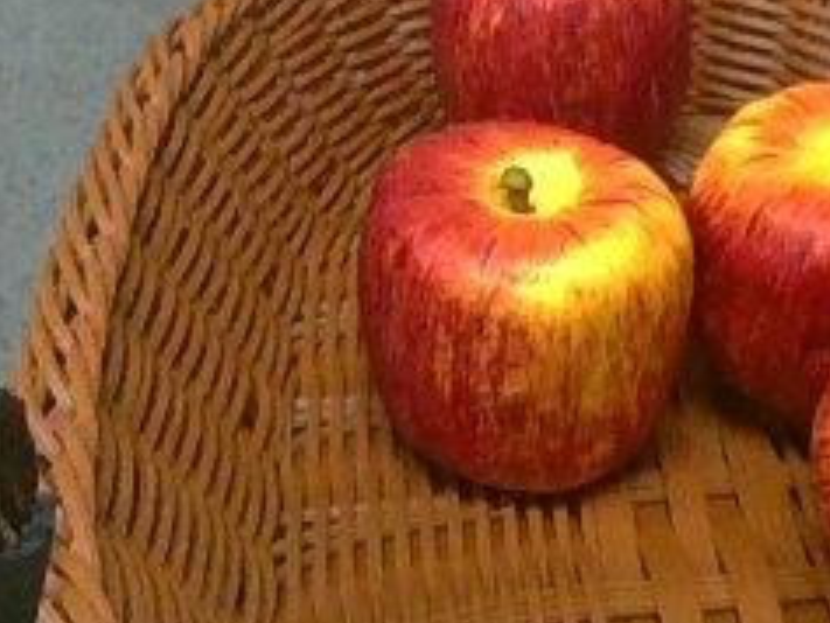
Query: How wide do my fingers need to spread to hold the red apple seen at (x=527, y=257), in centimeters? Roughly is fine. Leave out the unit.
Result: 6
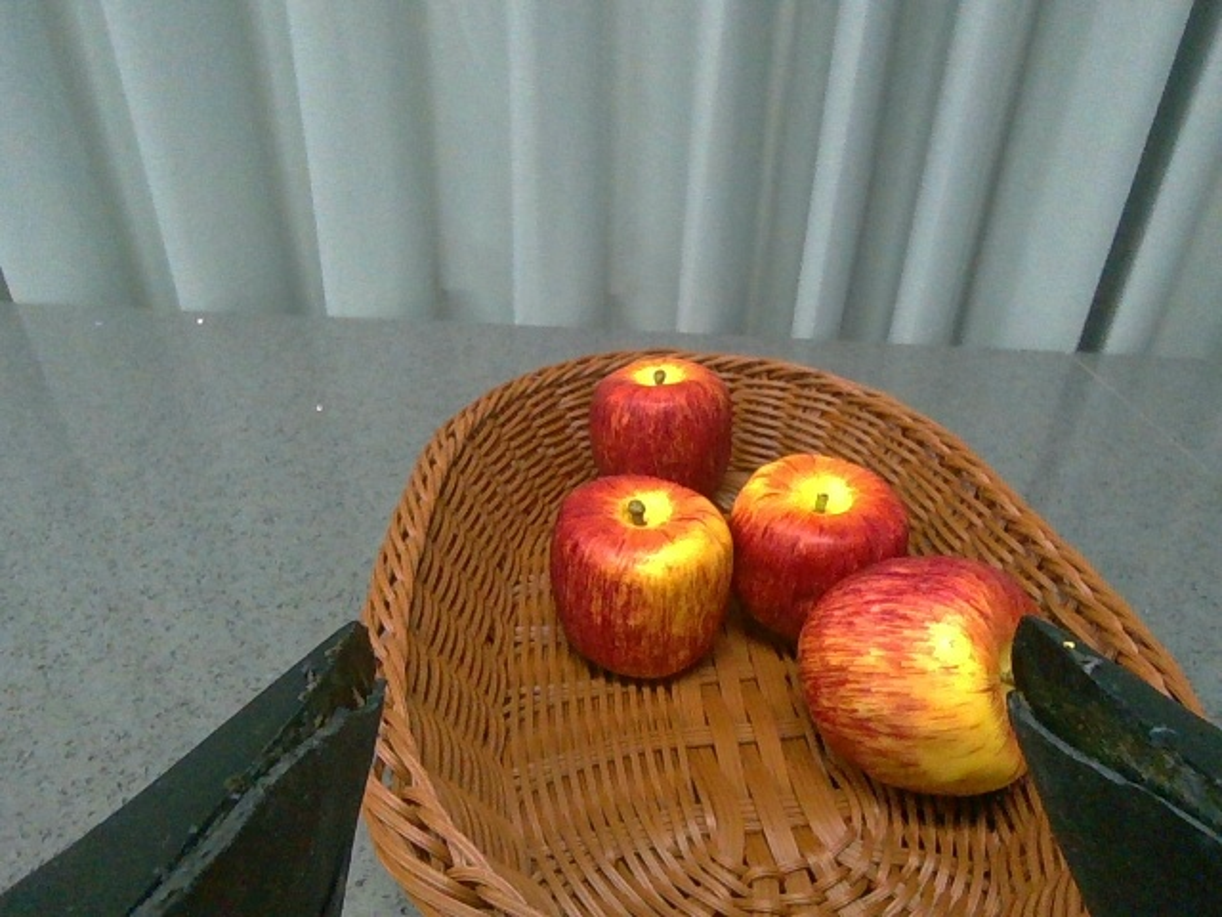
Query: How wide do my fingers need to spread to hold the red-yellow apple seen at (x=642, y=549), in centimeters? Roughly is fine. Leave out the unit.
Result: 6
